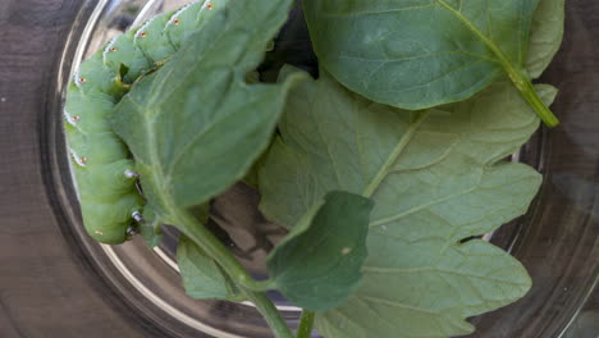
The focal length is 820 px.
The spot at (x=13, y=178) closer than 100 millimetres to the lens? Return a boolean. false
What's the depth of the green stem located at (x=538, y=103) in this frame in millimetres? Roughly is fine. Don't use digits. one hundred ninety-three millimetres
Say the depth of the spot at (x=159, y=156). Measure in millimetres. Roughly is fine. Don't use digits. one hundred sixty millimetres
Checking: how far is the spot at (x=554, y=147) from my camera right now in millimetres? Roughly is fine. Don't use digits. two hundred forty-eight millimetres
How far off is the green leaf located at (x=323, y=252) from whoever took this picture in millimetres? Roughly is fine. Don't use digits. one hundred sixty-seven millimetres
What's the depth of the spot at (x=402, y=65) in this frame in millimetres? Roughly is fine. Don't use digits. one hundred eighty-six millimetres
